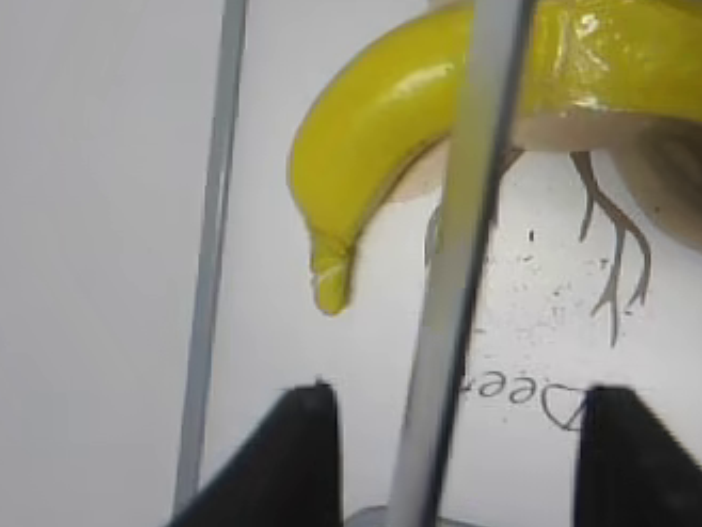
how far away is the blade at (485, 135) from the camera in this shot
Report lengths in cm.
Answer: 30.5 cm
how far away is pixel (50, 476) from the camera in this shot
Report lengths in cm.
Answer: 39.0 cm
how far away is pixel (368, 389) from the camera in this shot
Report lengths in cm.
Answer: 33.8 cm
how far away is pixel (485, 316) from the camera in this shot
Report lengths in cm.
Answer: 32.1 cm
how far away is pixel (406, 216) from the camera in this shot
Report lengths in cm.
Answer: 32.3 cm
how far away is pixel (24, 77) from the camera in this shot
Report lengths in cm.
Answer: 36.5 cm
